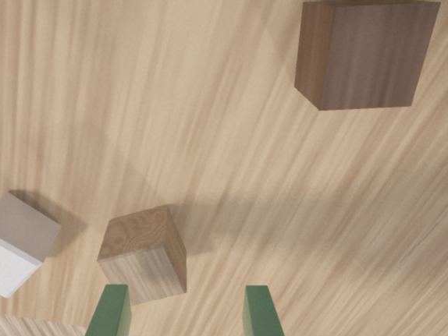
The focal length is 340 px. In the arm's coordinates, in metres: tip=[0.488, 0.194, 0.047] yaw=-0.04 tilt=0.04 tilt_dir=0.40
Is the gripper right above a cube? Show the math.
Cube: at (145, 255)
Going straight down, the gripper lands at: (185, 212)
Offset right in the picture ≈ -0.014 m
Offset up in the picture ≈ -0.001 m
Picture right, in the arm's axes = (cos(yaw), sin(yaw)) = (cos(-0.04), sin(-0.04)) = (0.999, -0.040)
Picture up, in the arm's axes = (-sin(yaw), cos(yaw)) = (0.040, 0.999)
Move = offset right * picture right + offset up * picture up = -0.014 * (0.999, -0.040) + (-0.001) * (0.040, 0.999) = (-0.014, 0.000) m
Goal = tip + move = (0.488, 0.194) + (-0.014, 0.000) = (0.474, 0.194) m
Length of the move = sqrt((-0.014)^2 + 0.000^2) = 0.014 m
Lined up (within 0.02 m)? 0.014 < 0.02, so yes
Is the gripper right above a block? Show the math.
Block: at (5, 246)
Going straight down, the gripper lands at: (185, 212)
Offset right in the picture ≈ -0.063 m
Offset up in the picture ≈ 0.003 m
Picture right, in the arm's axes = (cos(yaw), sin(yaw)) = (cos(-0.04), sin(-0.04)) = (0.999, -0.040)
Picture up, in the arm's axes = (-sin(yaw), cos(yaw)) = (0.040, 0.999)
Move = offset right * picture right + offset up * picture up = -0.063 * (0.999, -0.040) + 0.003 * (0.040, 0.999) = (-0.063, 0.006) m
Goal = tip + move = (0.488, 0.194) + (-0.063, 0.006) = (0.425, 0.200) m
Length of the move = sqrt((-0.063)^2 + 0.006^2) = 0.063 m
Lined up (within 0.02 m)? 0.063 >= 0.02, so no
